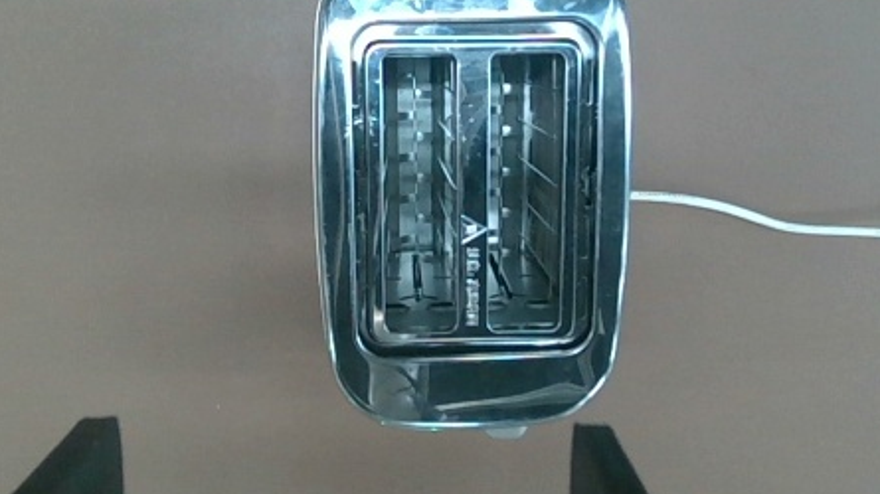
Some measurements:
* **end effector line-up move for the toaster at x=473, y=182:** Right by 0.05m, then up by 0.03m.
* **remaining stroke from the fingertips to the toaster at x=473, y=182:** 0.22m.
